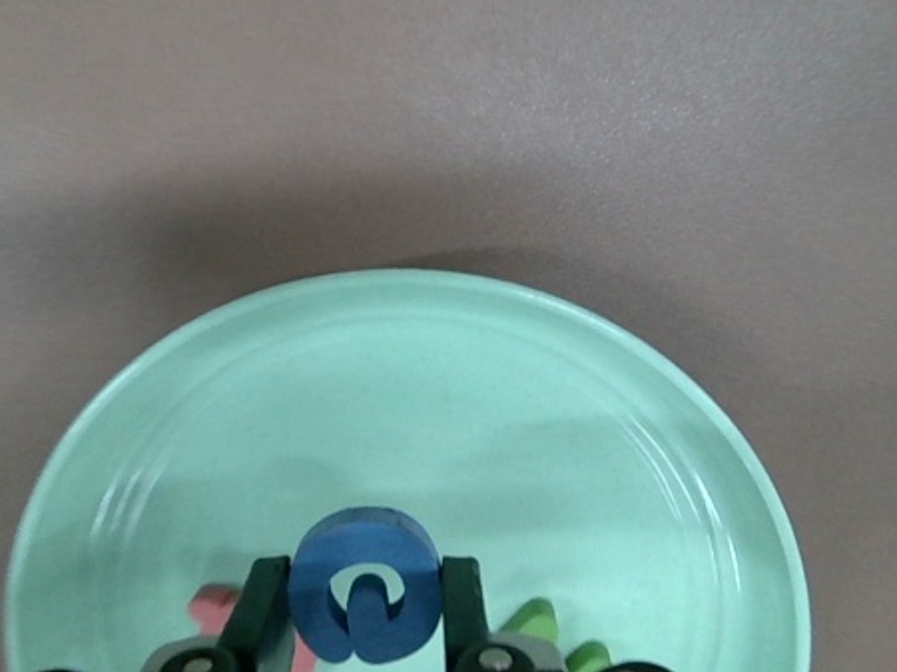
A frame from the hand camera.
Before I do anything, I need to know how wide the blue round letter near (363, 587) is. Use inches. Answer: 1.2 inches
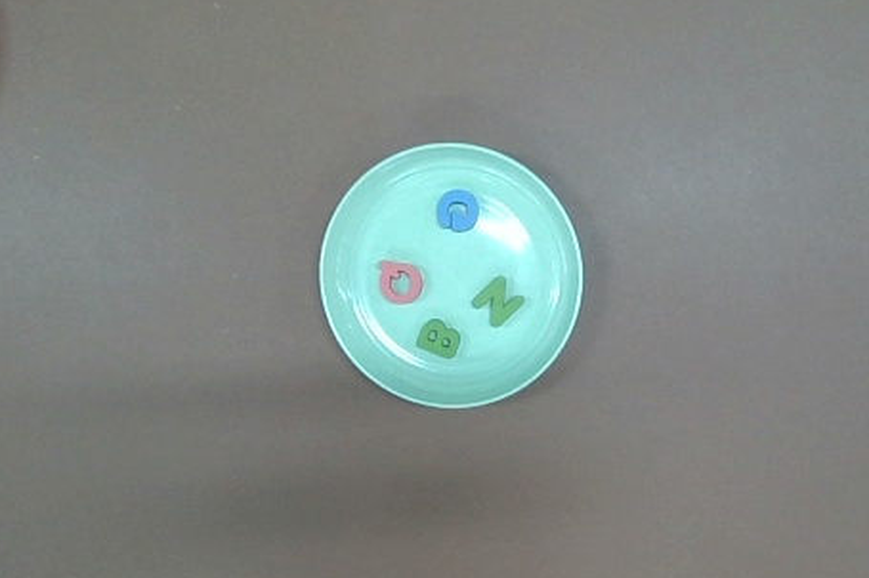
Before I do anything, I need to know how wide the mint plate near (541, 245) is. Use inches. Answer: 7.8 inches
